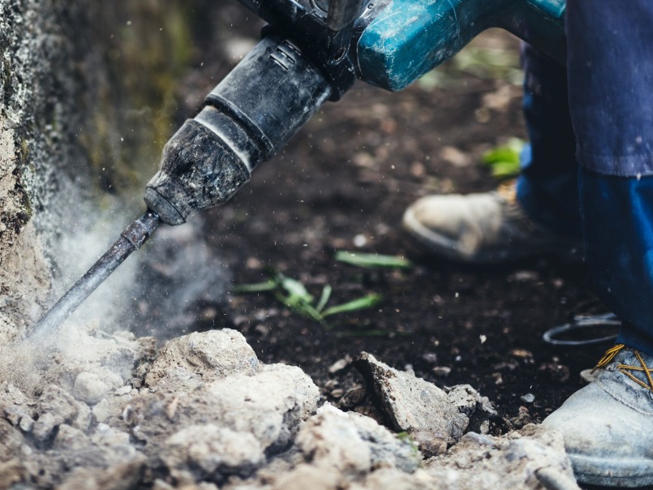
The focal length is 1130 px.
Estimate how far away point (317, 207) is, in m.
1.56
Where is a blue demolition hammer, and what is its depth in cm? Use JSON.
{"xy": [365, 34], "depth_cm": 105.2}
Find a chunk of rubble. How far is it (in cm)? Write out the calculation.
Location: (220, 392)
Opposite edges: (139, 392), (319, 396)
Size in pixels = √((319 − 139)² + (396 − 392)²) = 180 px
Real size ≈ 15.3 cm
Depth = focal length × real size / size in pixels = 1130 × 15.3 / 180 = 96.0 cm
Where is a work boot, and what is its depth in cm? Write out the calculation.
Location: (484, 228)
Opposite edges: (403, 217), (582, 245)
Size in pixels = √((582 − 403)² + (245 − 217)²) = 181 px
Real size ≈ 22.6 cm
Depth = focal length × real size / size in pixels = 1130 × 22.6 / 181 = 141.1 cm
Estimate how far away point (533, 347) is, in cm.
125.6
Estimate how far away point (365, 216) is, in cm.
155.0
